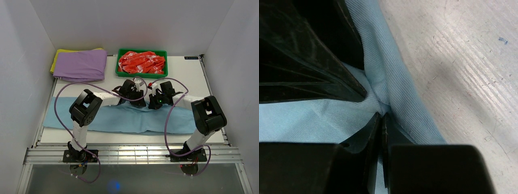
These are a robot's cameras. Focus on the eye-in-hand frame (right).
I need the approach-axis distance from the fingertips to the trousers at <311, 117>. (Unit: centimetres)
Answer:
~1.1 centimetres
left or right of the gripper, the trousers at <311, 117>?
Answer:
left
